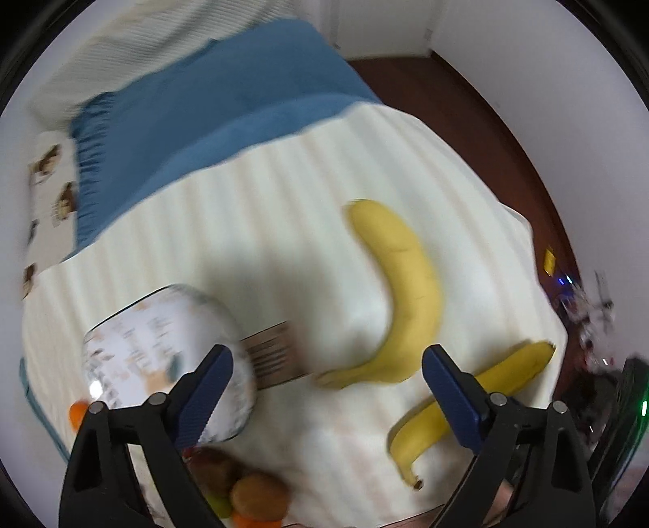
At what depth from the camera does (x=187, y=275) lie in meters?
0.223

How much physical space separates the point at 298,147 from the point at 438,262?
182 mm

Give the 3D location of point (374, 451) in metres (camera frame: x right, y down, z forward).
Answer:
(0.043, 0.153, 0.173)

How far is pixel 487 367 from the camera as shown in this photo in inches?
6.38

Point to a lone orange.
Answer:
[77,412]

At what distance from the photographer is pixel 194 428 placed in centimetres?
7.3

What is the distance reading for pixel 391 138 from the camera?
0.698ft

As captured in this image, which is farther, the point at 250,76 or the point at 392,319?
the point at 250,76

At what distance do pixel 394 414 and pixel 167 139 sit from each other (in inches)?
35.46

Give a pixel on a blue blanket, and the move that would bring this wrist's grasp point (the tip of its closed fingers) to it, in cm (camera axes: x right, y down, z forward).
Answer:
(202,122), offset (-38.5, -51.2, 47.4)

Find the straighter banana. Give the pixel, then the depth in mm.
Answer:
(515, 370), 142 mm

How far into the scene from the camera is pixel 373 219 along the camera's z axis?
0.196 meters

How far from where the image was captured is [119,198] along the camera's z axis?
22.68 inches

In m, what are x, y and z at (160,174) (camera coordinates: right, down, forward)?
(-0.207, -0.124, 0.243)

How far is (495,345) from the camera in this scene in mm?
162

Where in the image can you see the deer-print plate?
(162, 325)

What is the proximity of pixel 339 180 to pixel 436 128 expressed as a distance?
1.267m

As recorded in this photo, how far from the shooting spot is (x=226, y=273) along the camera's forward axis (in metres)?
0.218

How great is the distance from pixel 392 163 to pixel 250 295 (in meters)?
0.176

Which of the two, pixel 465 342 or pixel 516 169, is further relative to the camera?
pixel 516 169

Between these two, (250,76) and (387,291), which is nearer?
(387,291)
